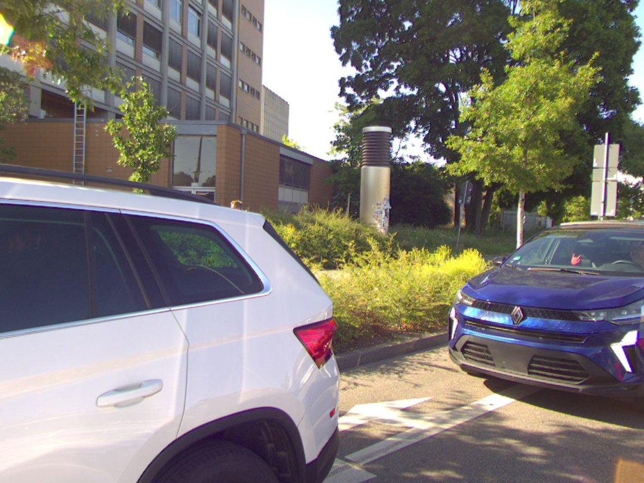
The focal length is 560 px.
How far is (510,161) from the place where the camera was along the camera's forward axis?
37.8 feet

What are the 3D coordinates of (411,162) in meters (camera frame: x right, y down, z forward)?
(7.17, -6.28, 46.87)

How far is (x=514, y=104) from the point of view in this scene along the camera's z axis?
11726mm

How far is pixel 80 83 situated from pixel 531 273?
433 cm

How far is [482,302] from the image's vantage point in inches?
204

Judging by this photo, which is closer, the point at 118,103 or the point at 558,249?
the point at 558,249

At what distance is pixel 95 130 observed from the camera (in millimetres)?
23135

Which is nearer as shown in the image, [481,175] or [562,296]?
[562,296]

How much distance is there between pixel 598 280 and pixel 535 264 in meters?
0.83

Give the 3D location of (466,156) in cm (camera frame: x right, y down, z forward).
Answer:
(276, -160, 1125)

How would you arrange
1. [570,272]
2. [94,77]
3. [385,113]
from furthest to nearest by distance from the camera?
[385,113]
[570,272]
[94,77]

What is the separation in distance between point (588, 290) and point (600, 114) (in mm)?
32789

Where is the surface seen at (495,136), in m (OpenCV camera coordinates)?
(3.40, -2.02, 11.55)

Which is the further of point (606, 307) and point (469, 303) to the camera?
point (469, 303)

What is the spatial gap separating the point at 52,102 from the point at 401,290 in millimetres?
28881

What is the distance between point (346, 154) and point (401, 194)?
19.7m

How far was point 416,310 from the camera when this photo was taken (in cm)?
781

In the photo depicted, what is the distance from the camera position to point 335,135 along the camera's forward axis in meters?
23.1

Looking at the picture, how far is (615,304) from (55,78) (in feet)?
15.5

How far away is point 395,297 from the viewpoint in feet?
25.6

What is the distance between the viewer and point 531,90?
11469 millimetres

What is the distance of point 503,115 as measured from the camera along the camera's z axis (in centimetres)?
1127

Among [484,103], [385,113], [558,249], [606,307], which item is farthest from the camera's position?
[385,113]
